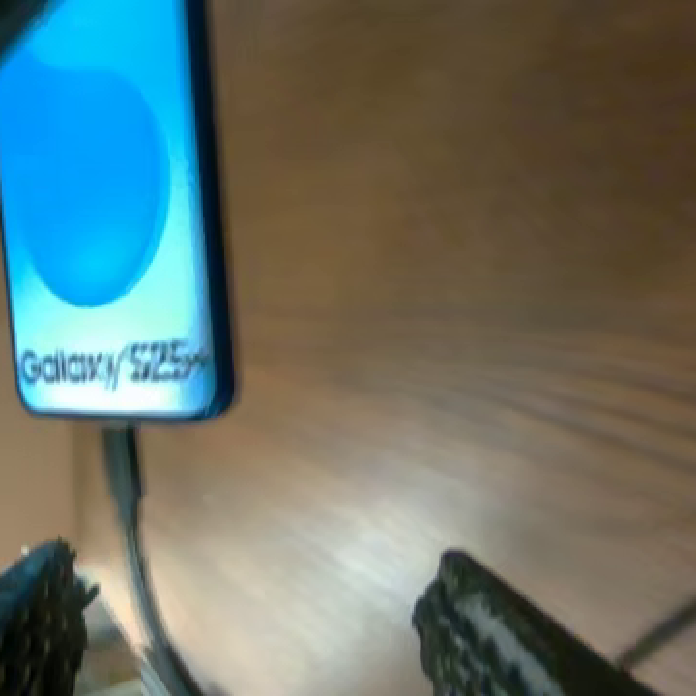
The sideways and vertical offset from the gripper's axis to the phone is 1 in left and 3 in up.
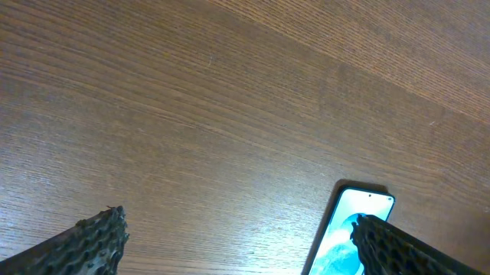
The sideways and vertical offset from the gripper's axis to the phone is 4 in right and 8 in down.
